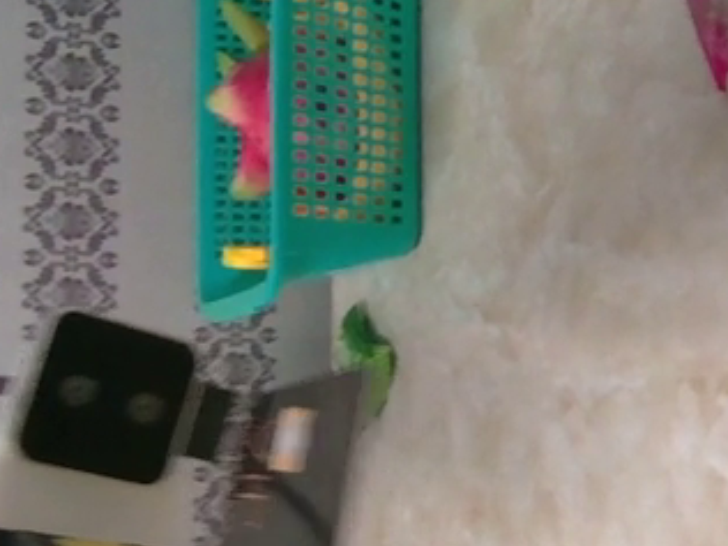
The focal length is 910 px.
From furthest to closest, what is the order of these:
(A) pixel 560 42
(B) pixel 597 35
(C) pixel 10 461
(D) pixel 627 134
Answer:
(A) pixel 560 42 > (B) pixel 597 35 > (D) pixel 627 134 > (C) pixel 10 461

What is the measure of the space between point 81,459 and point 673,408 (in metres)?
0.223

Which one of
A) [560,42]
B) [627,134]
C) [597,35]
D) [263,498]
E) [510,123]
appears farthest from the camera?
[510,123]

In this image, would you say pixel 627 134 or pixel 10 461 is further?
pixel 627 134

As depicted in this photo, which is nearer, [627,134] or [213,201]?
[627,134]

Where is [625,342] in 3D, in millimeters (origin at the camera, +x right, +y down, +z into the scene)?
(113, 30, 381)

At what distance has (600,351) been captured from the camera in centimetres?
39.8

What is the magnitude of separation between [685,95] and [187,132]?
534 millimetres

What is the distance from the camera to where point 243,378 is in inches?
31.65

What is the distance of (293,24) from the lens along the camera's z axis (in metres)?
0.562

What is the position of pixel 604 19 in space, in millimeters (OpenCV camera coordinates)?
(108, -113, 407)

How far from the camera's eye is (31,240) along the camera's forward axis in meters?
0.755

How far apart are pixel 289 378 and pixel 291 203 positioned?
0.306m

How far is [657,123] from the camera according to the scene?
0.366 meters

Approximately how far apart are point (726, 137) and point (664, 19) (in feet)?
0.219

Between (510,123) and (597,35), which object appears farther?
(510,123)

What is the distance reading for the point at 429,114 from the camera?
0.590 metres

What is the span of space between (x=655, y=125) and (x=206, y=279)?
1.531 feet

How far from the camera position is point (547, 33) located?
45.5 cm

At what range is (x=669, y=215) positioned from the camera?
1.170 ft

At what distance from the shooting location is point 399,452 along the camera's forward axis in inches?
24.29

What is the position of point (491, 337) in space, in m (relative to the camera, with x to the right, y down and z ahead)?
(0.071, 0.036, 0.498)

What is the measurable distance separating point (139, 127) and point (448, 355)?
379 mm
